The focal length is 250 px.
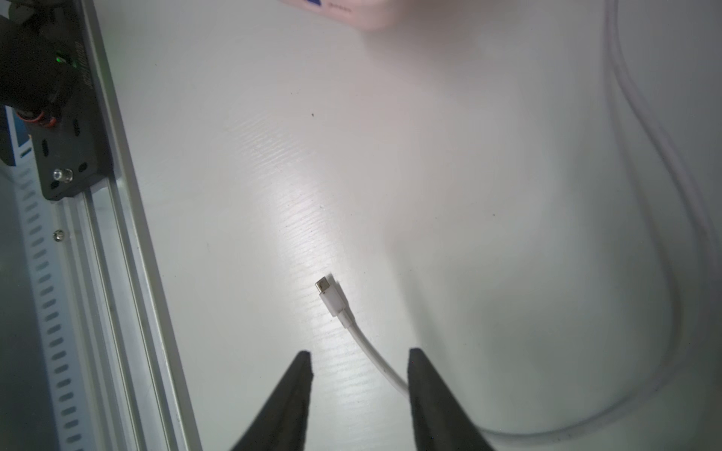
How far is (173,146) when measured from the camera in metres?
0.206

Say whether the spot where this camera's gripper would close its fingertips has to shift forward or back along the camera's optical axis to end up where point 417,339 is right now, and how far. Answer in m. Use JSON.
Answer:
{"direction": "forward", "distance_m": 0.058}

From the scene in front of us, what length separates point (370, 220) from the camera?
0.163m

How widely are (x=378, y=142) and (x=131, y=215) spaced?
0.214m

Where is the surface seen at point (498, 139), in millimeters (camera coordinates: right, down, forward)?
(82, -44, 147)

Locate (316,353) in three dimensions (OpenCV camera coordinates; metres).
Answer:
(-0.027, 0.081, 0.168)

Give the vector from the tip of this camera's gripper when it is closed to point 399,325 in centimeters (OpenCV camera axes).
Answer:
(2.5, 0.9, 6.0)

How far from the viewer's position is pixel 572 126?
139 mm

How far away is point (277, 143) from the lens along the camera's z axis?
18.2 cm

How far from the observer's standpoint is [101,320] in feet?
0.699

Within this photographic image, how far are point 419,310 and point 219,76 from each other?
218mm

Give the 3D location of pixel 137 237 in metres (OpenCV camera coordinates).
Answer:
(-0.183, 0.012, 0.210)

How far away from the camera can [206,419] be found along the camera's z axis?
0.187 metres

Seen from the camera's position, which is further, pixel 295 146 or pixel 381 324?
pixel 295 146

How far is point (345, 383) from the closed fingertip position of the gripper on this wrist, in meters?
0.082

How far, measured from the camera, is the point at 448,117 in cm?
15.4

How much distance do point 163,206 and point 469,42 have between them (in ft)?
0.817

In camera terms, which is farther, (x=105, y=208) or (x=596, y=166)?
(x=105, y=208)

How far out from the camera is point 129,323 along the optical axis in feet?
0.680

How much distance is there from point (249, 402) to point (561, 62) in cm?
28.1

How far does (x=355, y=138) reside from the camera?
168 millimetres

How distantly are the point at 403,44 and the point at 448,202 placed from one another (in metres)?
0.099

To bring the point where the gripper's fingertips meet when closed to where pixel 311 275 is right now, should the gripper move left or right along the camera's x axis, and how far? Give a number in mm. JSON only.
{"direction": "left", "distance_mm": 32}

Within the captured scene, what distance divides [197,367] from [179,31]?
252 millimetres
